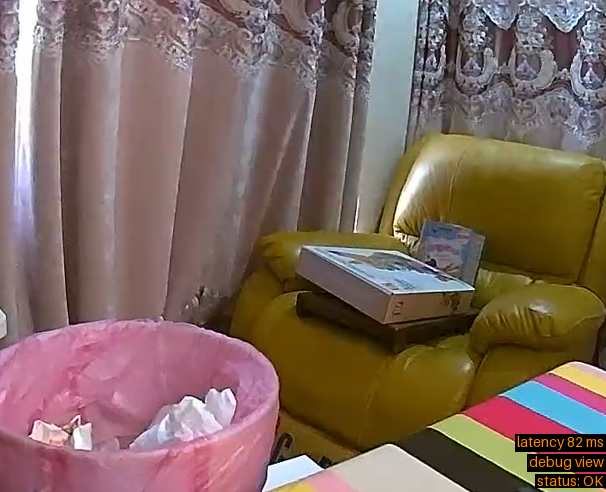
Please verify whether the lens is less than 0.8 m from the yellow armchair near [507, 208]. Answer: No
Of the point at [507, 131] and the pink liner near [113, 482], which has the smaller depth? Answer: The pink liner near [113, 482]
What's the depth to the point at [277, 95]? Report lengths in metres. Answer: 1.55 m
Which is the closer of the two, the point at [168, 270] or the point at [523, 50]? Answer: The point at [168, 270]
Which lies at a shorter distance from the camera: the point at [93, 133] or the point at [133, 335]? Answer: The point at [133, 335]
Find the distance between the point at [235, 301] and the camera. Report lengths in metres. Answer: 1.59 m
